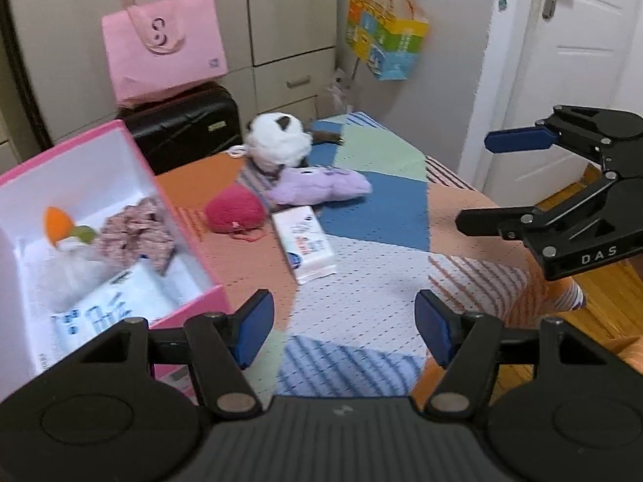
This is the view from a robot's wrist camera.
Printing this photo line by line beginning at the top, would the small white packet at [302, 237] start printing later than the white plush toy?
yes
If the photo were flipped upside down, which of the small white packet at [302, 237] or the white plush toy would end up nearer the bottom edge?
the white plush toy
If the hand sits mid-frame, which side of it, left or right, has more room to spare because of the pink box at [98, 171]?
right
